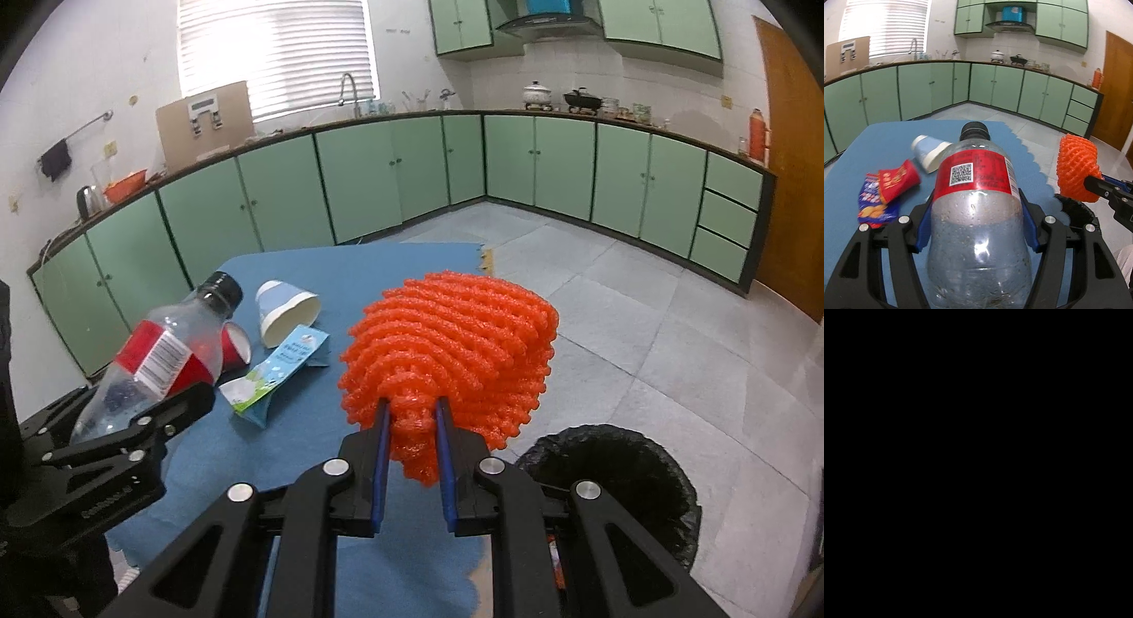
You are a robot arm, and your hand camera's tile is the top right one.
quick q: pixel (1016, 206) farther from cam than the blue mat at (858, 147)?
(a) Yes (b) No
(b) No
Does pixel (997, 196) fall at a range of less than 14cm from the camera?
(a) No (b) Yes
(b) Yes
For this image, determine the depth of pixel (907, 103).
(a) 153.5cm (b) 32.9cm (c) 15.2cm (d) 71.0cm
(a) 153.5cm
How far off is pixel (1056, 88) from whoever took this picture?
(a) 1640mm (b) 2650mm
(a) 1640mm
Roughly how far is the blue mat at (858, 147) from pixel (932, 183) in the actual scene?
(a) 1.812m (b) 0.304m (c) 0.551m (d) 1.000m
(b) 0.304m
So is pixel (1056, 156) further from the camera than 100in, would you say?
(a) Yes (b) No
(b) No
